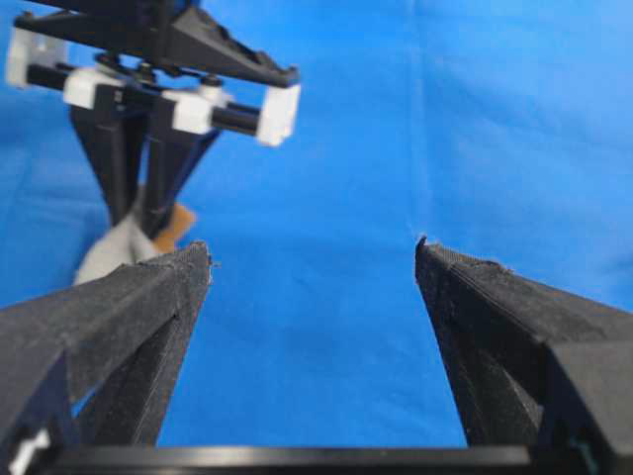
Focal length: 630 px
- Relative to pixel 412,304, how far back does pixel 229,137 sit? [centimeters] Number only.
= 6.3
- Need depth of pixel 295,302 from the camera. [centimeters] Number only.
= 35.2
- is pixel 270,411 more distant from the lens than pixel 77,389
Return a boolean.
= true
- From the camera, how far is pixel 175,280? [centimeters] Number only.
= 13.8
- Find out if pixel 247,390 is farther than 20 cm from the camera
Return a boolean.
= true
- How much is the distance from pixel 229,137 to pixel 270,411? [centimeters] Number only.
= 18.5
